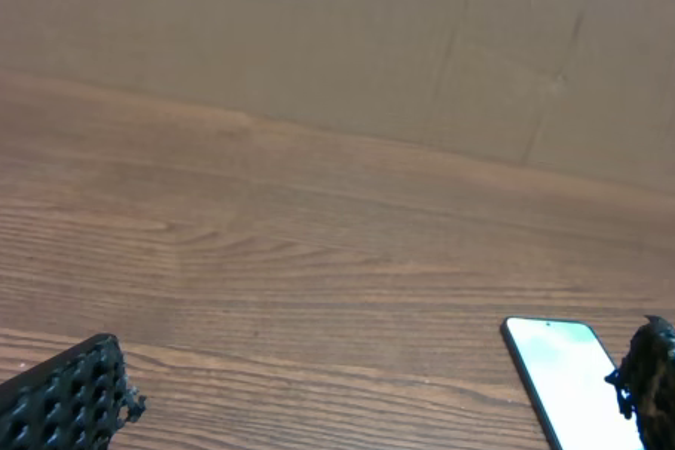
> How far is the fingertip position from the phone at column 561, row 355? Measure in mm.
298 mm away.
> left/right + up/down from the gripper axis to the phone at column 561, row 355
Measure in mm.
Go 140 mm right and 185 mm down.
